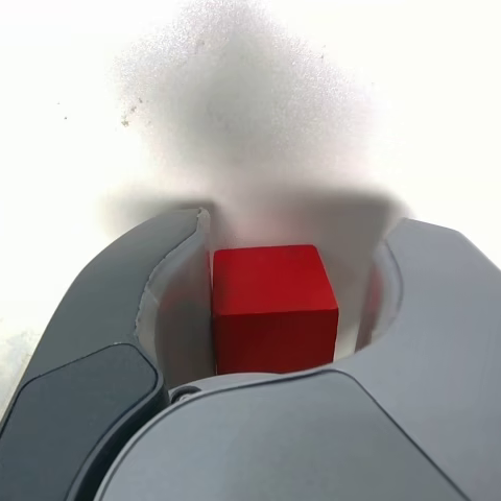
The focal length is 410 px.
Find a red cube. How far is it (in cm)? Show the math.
Position in the image: (275, 310)
Edges: (213, 312), (337, 307)
Apparent span = sqrt((337 - 213)**2 + (312 - 307)**2) = 124 px
True span ~ 3.8 cm
Distance from the camera = focal length * true span / apparent span = 410 * 3.8 / 124 = 12.6 cm
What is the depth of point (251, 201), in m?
0.149
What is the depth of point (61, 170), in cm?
14.5
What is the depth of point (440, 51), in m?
0.120
